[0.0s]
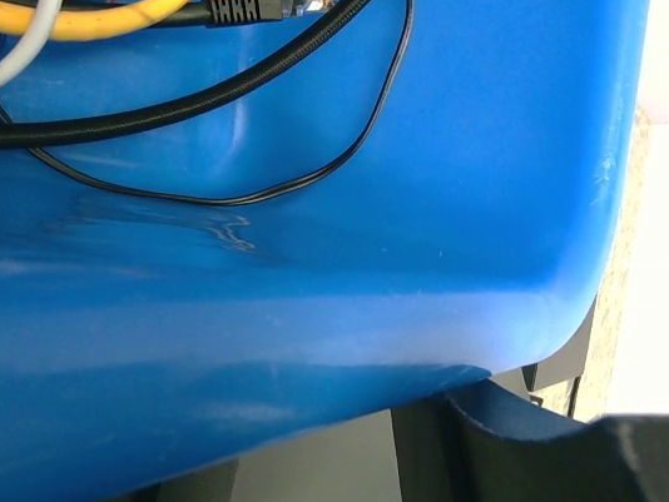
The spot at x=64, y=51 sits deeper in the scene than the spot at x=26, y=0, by 3.3 centimetres.
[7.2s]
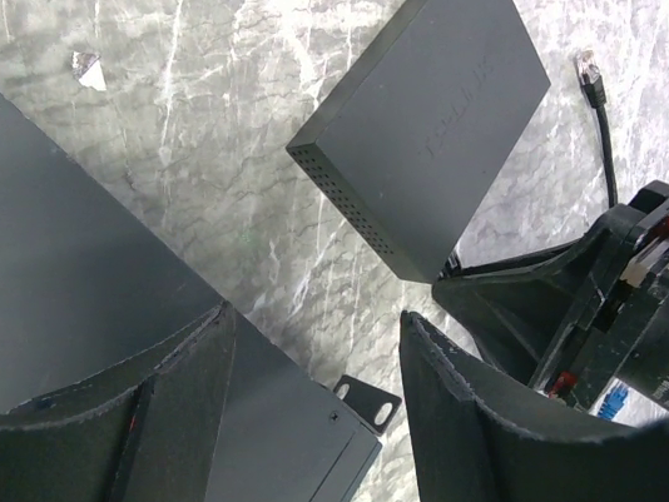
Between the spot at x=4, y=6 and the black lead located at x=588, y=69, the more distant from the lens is the black lead located at x=588, y=69.
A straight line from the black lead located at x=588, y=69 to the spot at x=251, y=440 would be 37.1 centimetres long.
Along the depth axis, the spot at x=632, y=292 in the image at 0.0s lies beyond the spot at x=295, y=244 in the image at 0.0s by 62.1 centimetres.
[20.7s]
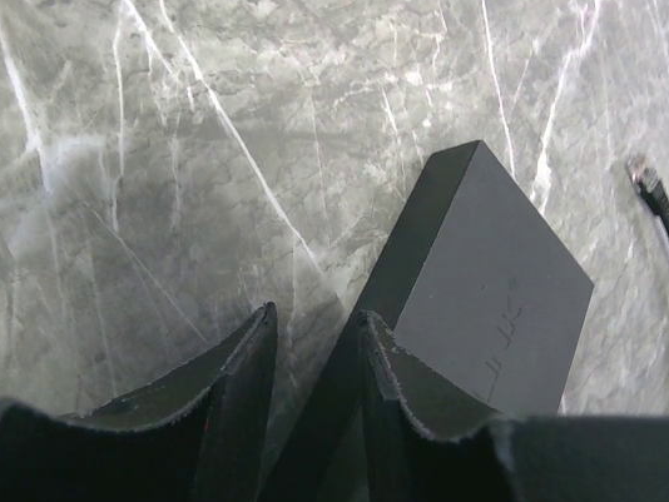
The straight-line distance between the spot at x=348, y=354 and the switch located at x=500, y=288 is 6.5 centimetres.
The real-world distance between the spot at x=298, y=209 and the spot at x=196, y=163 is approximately 3.7 centimetres.
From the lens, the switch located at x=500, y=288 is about 18.3 centimetres away.
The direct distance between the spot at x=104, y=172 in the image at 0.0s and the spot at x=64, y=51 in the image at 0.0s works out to 3.9 centimetres.
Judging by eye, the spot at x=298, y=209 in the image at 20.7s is 16.4 centimetres from the camera.
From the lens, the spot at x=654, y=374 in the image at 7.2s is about 19.4 centimetres away.
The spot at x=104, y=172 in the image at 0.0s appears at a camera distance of 16.7 centimetres.
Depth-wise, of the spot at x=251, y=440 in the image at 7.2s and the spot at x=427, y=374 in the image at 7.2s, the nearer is the spot at x=427, y=374 in the image at 7.2s.
